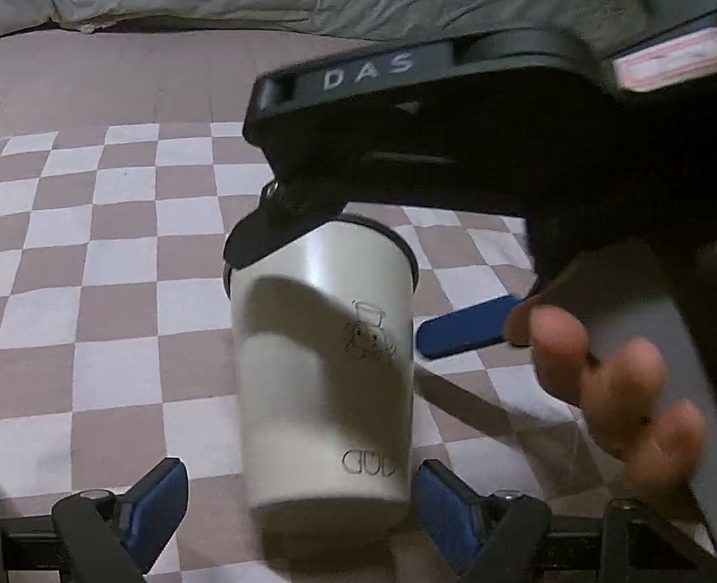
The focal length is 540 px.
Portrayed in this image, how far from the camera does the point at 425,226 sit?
35.2 cm

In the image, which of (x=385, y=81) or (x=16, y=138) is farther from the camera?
(x=16, y=138)

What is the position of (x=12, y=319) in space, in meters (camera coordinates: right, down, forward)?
(-0.170, 0.011, 0.226)

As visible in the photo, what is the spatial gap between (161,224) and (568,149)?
251 mm

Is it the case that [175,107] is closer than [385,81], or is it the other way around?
[385,81]

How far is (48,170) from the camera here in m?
0.320

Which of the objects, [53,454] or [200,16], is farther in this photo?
[200,16]

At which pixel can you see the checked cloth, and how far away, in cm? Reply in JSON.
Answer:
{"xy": [73, 280], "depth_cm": 25.4}

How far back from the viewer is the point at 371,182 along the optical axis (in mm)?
130

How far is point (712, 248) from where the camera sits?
0.103m

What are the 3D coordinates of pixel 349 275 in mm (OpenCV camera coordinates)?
(-3, -5, 179)

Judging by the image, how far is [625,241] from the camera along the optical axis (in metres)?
0.118

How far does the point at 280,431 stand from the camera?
15.8cm

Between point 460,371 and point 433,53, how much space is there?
0.192m

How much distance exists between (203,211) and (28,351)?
13.9 centimetres

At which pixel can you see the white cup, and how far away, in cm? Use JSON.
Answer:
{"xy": [322, 374], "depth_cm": 16.3}

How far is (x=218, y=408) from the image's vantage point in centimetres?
22.2

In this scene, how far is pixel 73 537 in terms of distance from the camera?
7.5 centimetres

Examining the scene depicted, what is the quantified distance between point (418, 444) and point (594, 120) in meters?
0.169
